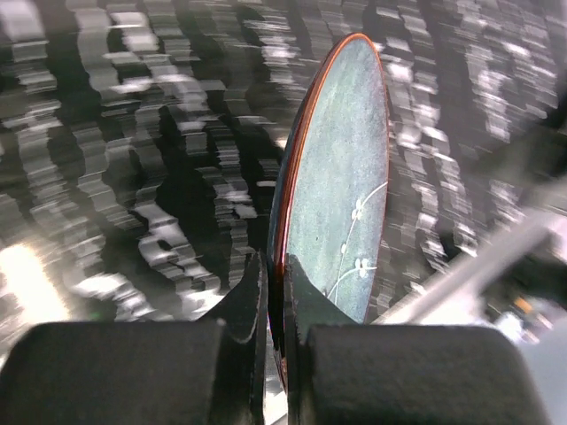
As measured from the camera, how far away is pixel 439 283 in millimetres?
436

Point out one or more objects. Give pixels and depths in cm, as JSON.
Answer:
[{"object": "desk", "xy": [133, 177], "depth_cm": 26.1}]

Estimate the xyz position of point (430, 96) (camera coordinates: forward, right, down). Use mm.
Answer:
(409, 173, -142)

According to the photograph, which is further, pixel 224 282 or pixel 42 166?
pixel 224 282

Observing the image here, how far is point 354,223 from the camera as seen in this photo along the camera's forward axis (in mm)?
250

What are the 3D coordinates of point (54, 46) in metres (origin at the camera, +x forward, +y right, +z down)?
(0.233, -0.157, -0.116)

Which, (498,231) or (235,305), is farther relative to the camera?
(498,231)

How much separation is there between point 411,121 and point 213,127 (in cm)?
23.4

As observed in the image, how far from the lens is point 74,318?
0.248m

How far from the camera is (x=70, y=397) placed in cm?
3.0

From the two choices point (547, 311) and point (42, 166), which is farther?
point (547, 311)

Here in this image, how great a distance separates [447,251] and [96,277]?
0.396m

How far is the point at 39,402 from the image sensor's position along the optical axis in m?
0.029

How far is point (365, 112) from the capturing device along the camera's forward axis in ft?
0.733

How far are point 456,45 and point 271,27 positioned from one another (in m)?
0.259

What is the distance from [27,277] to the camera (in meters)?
0.233

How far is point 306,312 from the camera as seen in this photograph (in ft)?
0.270

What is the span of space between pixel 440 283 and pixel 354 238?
246mm
